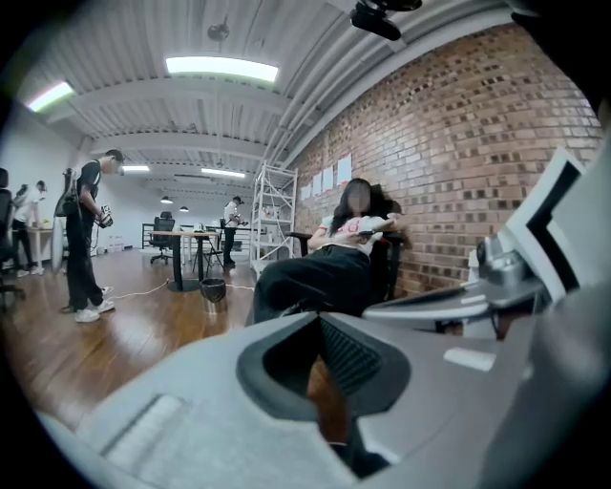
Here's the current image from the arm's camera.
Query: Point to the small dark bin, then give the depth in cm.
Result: 214,289, 103 centimetres
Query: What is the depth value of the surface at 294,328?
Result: 8 centimetres or so.
